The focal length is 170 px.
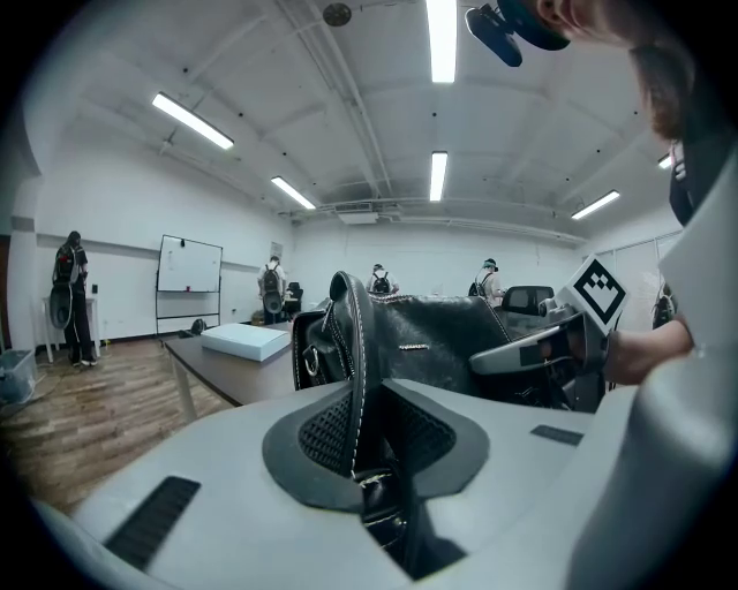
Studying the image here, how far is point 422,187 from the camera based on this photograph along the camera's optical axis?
140.46 inches

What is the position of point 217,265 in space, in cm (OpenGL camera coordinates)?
(-297.8, 55.5, -274.4)

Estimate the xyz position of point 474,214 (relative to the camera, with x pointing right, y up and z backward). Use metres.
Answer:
(2.606, 1.970, -3.727)

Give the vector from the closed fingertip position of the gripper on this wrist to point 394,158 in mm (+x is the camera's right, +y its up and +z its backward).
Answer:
(472, 2629, -2681)

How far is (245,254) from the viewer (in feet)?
11.56

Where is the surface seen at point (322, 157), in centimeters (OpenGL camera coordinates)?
(-88.8, 257.3, -271.4)

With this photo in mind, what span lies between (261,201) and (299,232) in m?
1.56

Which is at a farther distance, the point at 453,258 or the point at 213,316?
the point at 453,258

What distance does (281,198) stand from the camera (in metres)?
3.88

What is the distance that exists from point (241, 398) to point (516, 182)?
16.829ft

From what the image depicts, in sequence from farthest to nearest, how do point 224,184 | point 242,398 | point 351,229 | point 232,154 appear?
point 351,229 > point 224,184 > point 232,154 > point 242,398

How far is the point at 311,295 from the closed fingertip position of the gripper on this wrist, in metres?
5.10

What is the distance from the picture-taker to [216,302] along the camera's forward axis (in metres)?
2.85

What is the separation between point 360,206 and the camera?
376.2cm

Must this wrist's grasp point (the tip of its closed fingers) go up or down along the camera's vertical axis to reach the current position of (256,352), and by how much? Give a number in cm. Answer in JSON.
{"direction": "down", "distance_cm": 15.4}

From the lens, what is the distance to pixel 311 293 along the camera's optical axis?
492.1 cm

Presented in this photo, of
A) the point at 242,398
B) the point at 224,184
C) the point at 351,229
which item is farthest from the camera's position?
the point at 351,229

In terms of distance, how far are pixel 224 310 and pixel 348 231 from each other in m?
3.70

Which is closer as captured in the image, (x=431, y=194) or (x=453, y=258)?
(x=431, y=194)

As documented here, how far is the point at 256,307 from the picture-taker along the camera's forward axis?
13.283 feet

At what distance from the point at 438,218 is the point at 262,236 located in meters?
4.30

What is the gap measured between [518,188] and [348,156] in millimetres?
3843

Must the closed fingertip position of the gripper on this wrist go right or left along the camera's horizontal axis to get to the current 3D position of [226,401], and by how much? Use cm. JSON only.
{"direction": "left", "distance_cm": 34.2}

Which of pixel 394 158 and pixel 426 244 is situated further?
pixel 426 244

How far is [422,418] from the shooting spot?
7.8 cm

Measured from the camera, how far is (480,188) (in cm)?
335.9

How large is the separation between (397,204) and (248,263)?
3.66 meters
